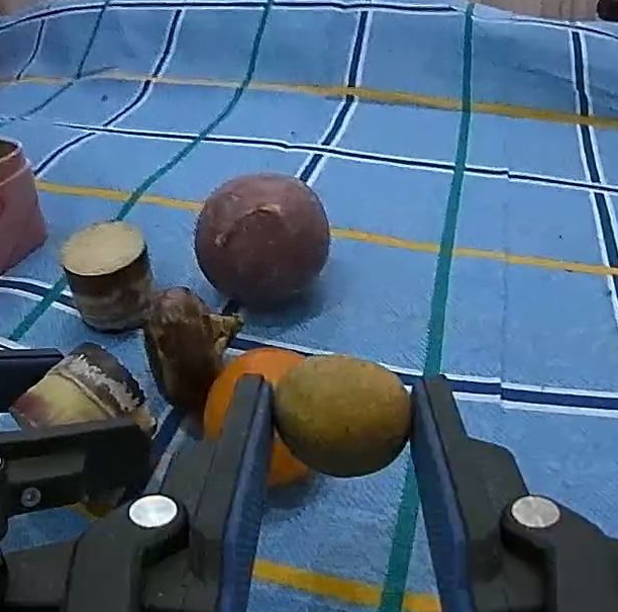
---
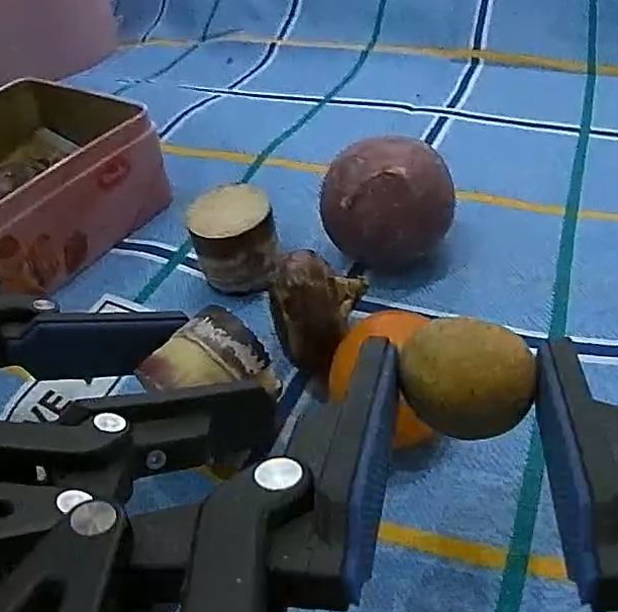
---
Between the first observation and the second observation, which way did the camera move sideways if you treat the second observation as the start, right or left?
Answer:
right
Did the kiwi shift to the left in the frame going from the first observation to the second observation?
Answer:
no
